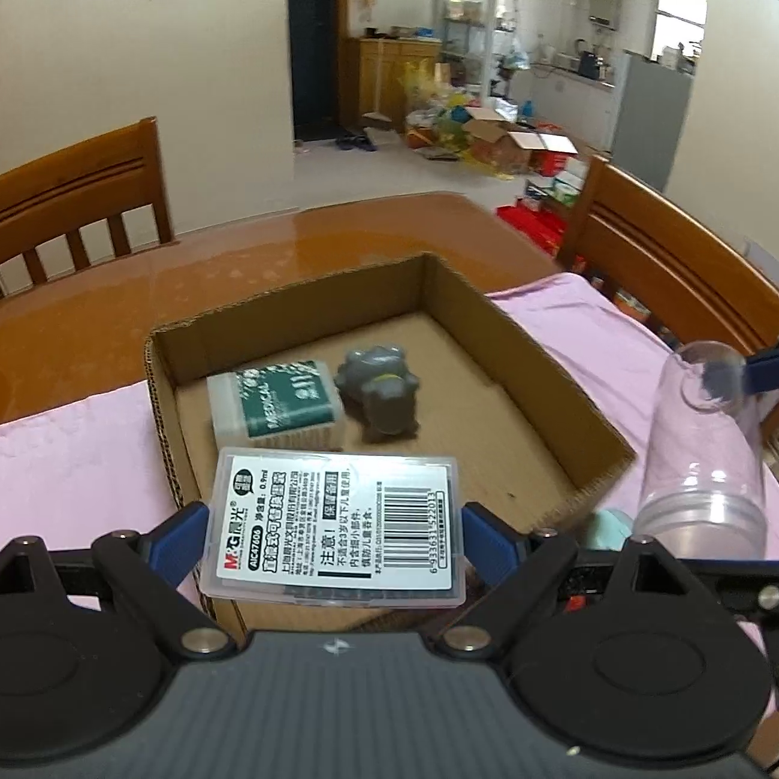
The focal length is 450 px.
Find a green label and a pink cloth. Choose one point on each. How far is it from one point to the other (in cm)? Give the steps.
Green label: pixel (282, 398), depth ≈ 28.1 cm
Pink cloth: pixel (69, 474), depth ≈ 30.3 cm
Offset in the image plane ≈ 18.4 cm
Depth offset = 30.3 - 28.1 = 2.2 cm
Total distance = √(offset in the image plane² + depth offset²) = √(18.4² + 2.2²) = 18.5 cm
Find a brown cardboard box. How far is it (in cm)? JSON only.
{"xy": [539, 455], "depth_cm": 29.7}
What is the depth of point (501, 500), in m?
0.277
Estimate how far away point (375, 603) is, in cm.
13.0
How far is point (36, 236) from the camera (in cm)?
60.1
